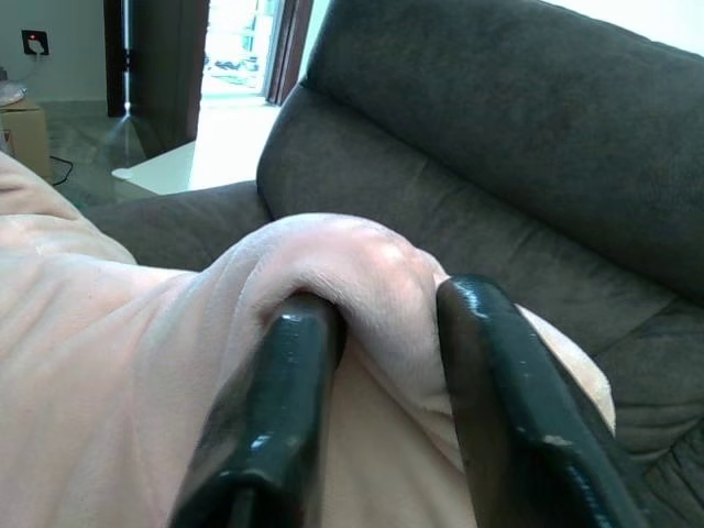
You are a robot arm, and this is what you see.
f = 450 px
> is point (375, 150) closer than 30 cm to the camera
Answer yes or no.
no
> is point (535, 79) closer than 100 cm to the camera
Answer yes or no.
yes
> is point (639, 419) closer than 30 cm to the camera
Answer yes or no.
no
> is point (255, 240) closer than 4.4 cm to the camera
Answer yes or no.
no
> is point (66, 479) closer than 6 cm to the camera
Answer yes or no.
no
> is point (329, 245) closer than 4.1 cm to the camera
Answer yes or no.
no
